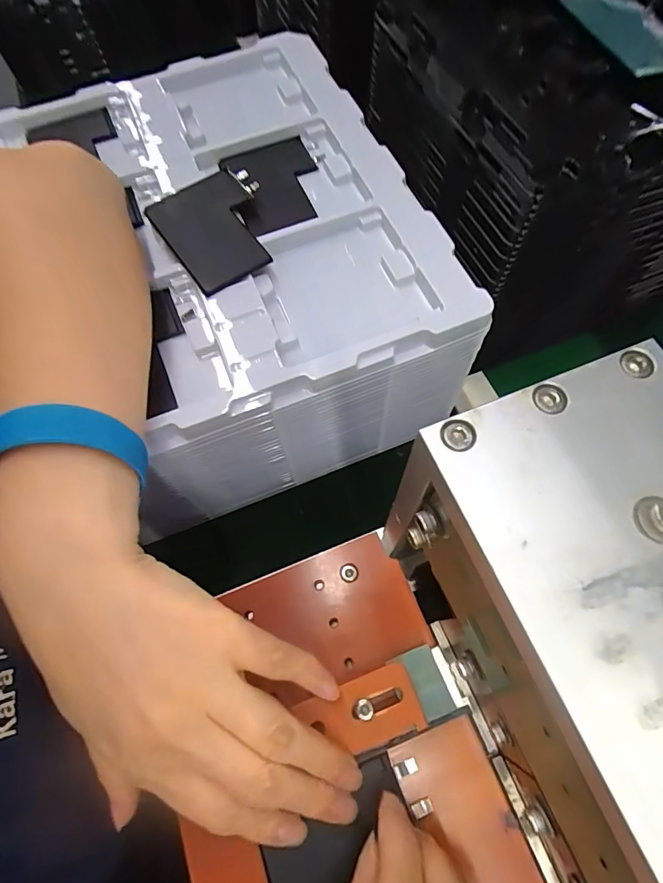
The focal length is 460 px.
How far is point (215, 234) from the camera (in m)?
0.29
